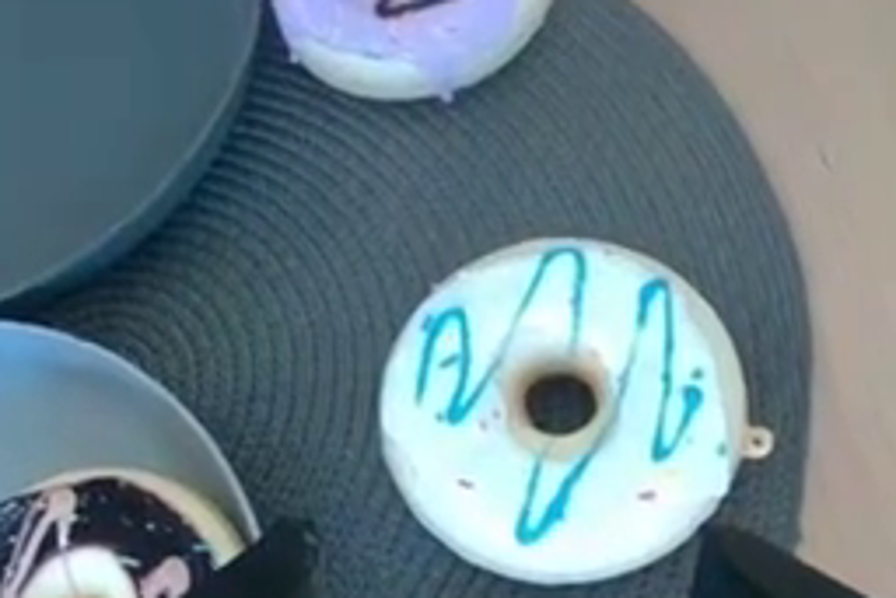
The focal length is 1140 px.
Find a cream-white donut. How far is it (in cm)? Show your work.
Position in the image: (568, 501)
Endpoints: (404, 491), (724, 332)
Size in pixels = sqrt((724 - 404)^2 + (491 - 332)^2) = 357 px
True size ≈ 8.0 cm
Distance from the camera = focal length * true size / size in pixels = 1140 * 8.0 / 357 = 25.5 cm
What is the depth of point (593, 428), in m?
0.252
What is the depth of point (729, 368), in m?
0.256
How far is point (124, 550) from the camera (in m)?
0.255
